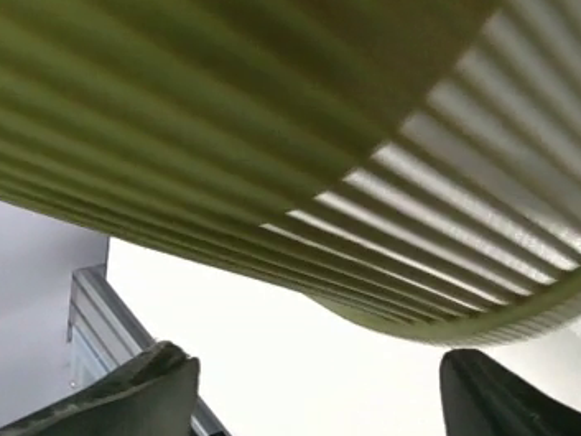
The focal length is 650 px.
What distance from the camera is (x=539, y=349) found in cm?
25.3

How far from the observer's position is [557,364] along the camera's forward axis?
0.25 meters

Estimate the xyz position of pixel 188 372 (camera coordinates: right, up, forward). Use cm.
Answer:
(-2.3, -3.5, 14.5)

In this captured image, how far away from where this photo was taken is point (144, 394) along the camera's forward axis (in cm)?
11.1

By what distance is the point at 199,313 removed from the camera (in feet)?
1.53

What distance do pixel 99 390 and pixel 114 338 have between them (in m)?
0.52

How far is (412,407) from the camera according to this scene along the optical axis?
0.31 m

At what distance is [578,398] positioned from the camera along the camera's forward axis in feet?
0.79

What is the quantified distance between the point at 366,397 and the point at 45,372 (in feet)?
1.54

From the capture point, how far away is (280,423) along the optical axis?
1.313 ft

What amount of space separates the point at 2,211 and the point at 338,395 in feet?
1.22

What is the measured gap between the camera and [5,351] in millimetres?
646

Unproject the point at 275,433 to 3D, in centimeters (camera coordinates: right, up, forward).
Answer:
(-0.9, -13.8, 40.5)

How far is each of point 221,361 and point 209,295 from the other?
0.153 feet

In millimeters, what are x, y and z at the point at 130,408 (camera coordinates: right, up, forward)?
(-26, -31, 104)

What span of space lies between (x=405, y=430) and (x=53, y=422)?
252mm

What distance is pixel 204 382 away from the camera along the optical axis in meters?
0.47
